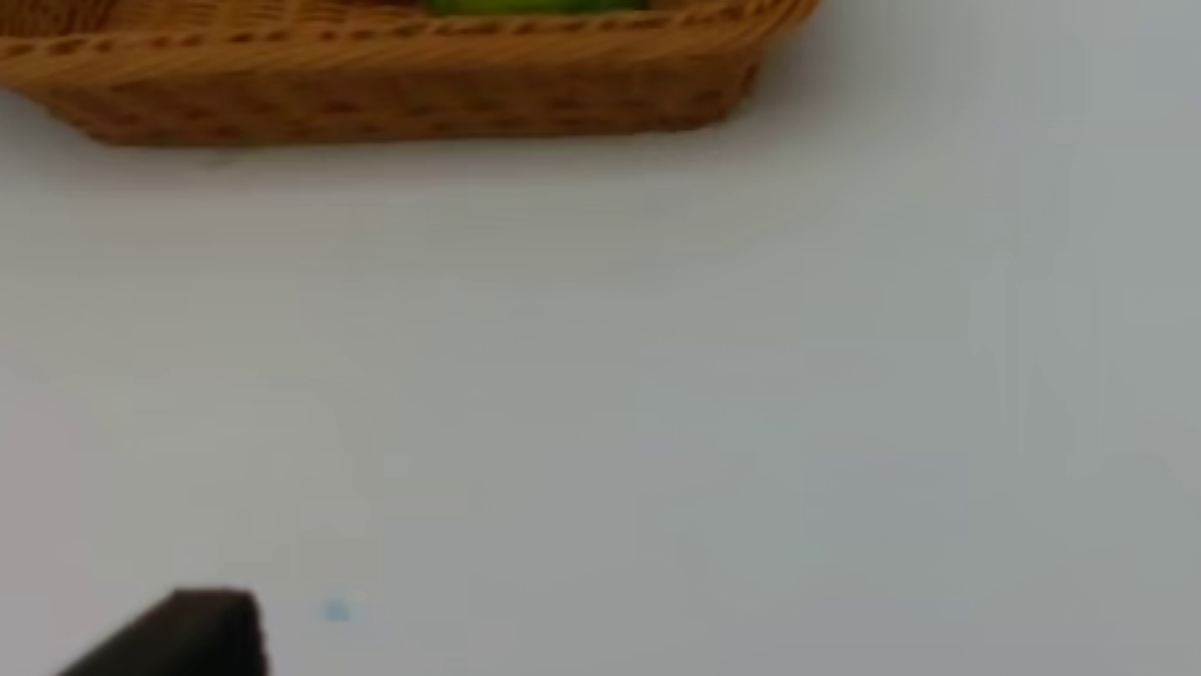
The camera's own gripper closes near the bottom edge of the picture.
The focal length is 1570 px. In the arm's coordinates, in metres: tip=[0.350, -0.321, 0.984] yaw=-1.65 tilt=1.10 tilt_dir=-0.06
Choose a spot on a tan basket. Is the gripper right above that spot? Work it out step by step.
Tan basket: pixel (411, 90)
Spot straight below the gripper: below the image
Error right in the image ≈ -0.139 m
Error up in the image ≈ 0.320 m
Image right, in the arm's axes = (cos(yaw), sin(yaw)) = (cos(-1.65), sin(-1.65)) = (-0.079, -0.997)
Image up, in the arm's axes = (-sin(yaw), cos(yaw)) = (0.997, -0.079)
Move = error right × image right + error up × image up = -0.139 × (-0.079, -0.997) + 0.320 × (0.997, -0.079) = (0.330, 0.113) m
Goal = tip + move = (0.350, -0.321) + (0.330, 0.113) = (0.680, -0.208) m
Length of the move = √(0.330² + 0.113²) = 0.349 m
Lined up (within 0.02 m)? 0.349 ≥ 0.02, so no
